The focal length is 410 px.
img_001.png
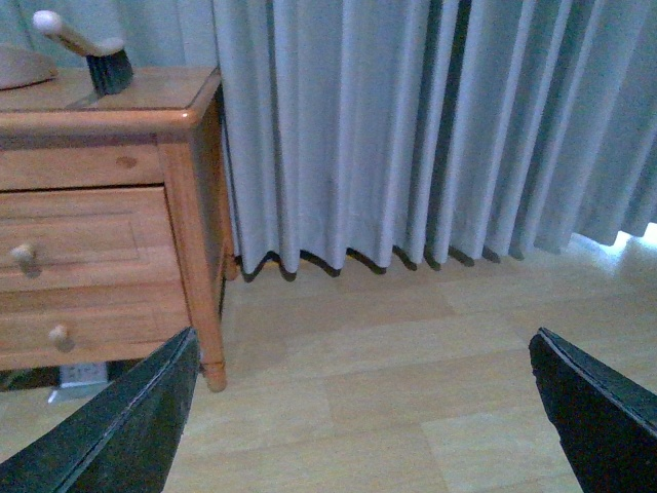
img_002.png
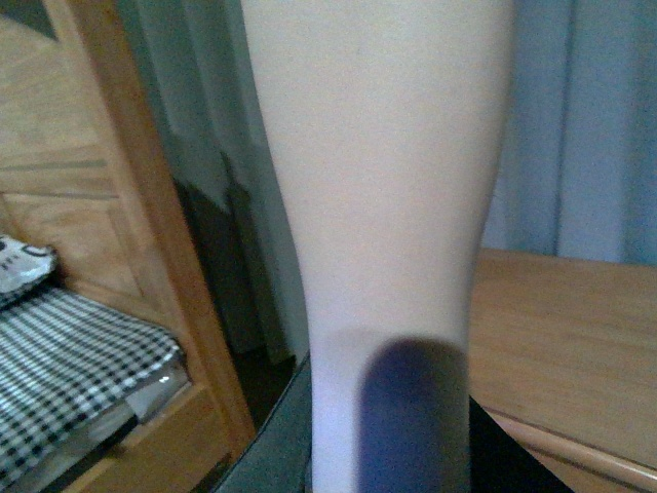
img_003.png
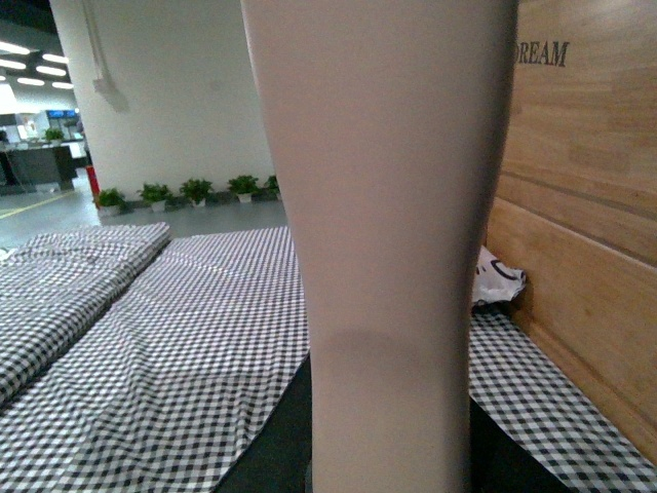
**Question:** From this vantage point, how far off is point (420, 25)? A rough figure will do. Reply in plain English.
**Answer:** The scene depth at point (420, 25) is 58 mm.

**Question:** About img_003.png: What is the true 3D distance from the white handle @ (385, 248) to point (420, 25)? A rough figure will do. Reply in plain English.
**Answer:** The segment joining the white handle @ (385, 248) and point (420, 25) has a length of 33 mm.

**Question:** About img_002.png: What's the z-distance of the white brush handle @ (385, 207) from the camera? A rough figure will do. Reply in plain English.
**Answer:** Looking through the camera, the white brush handle @ (385, 207) is about 64 mm away.

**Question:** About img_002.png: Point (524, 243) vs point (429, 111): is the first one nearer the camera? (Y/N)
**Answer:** N

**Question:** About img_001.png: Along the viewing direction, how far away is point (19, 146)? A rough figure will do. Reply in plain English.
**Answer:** The distance from the camera to point (19, 146) is 491 mm.

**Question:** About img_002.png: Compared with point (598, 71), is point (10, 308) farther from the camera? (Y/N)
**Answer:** Y

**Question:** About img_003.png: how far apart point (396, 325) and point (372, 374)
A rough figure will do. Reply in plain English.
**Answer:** A string stretched from point (396, 325) to point (372, 374) would measure 9 mm.

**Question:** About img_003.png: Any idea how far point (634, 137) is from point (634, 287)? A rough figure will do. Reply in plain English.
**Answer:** distance from point (634, 137) to point (634, 287) is roughly 209 mm

